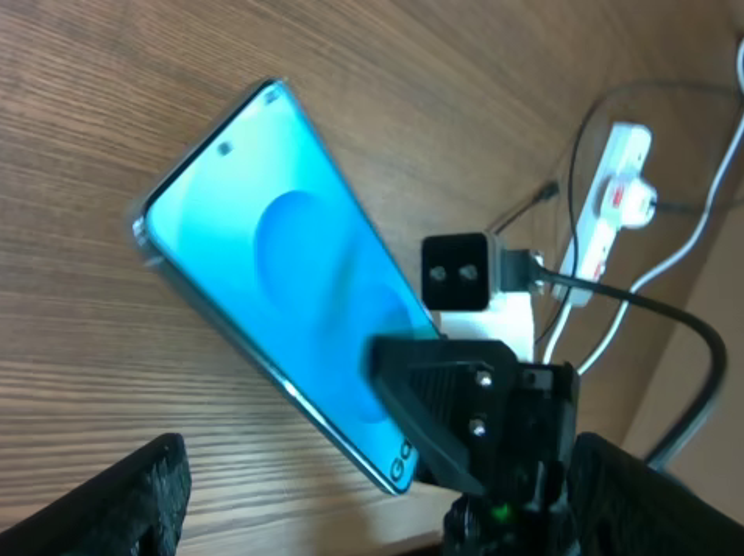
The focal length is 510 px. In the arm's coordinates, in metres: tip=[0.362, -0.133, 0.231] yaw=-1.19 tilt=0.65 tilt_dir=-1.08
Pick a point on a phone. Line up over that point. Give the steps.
Phone: at (255, 234)
Going straight down, the gripper lands at: (245, 332)
Gap right in the image ≈ 0.009 m
Gap up in the image ≈ 0.025 m
Image right, in the arm's axes = (cos(yaw), sin(yaw)) = (cos(-1.19), sin(-1.19)) = (0.372, -0.928)
Image up, in the arm's axes = (-sin(yaw), cos(yaw)) = (0.928, 0.372)
Move = gap right · image right + gap up · image up = 0.009 · (0.372, -0.928) + 0.025 · (0.928, 0.372) = (0.027, 0.001) m
Target = tip + move = (0.362, -0.133) + (0.027, 0.001) = (0.389, -0.132) m
Distance to move = √(0.027² + 0.001²) = 0.027 m
Lined up already (within 0.02 m)? 0.027 ≥ 0.02, so no
